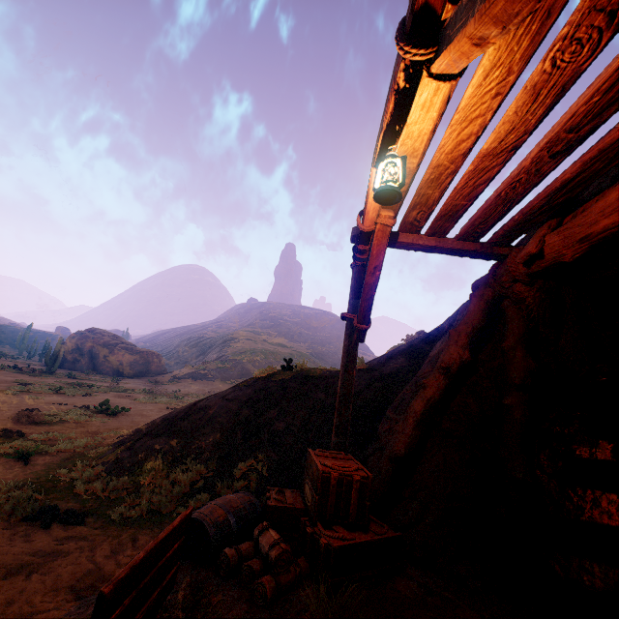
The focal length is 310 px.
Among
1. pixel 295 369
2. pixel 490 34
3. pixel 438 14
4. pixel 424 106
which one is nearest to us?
pixel 490 34

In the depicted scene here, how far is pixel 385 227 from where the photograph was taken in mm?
3961

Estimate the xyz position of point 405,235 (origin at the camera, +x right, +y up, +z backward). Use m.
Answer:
(1.47, 1.13, -4.74)

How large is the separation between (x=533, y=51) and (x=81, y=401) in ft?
61.8

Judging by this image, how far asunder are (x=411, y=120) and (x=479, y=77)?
0.58 m

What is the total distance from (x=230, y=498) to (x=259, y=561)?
106cm

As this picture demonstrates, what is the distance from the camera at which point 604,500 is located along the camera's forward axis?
4.70 meters

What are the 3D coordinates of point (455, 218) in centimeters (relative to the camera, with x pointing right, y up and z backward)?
(195, 123, -415)

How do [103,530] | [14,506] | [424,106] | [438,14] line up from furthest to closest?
[14,506] → [103,530] → [424,106] → [438,14]

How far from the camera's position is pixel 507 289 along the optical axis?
474cm

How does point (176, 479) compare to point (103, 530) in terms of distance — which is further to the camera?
point (176, 479)

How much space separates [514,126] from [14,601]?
646 centimetres

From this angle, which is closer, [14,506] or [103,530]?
[103,530]

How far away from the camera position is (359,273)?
5.18m

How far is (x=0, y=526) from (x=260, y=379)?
539 centimetres

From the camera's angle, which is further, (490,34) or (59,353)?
(59,353)

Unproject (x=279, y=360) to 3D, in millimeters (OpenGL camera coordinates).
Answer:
(-4485, -7475, -45562)

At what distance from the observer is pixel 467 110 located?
104 inches

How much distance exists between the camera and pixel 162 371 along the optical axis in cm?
3678

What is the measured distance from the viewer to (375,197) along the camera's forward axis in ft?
8.54

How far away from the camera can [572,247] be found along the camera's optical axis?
11.2 ft

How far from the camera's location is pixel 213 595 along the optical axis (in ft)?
8.43

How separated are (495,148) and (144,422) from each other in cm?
1407
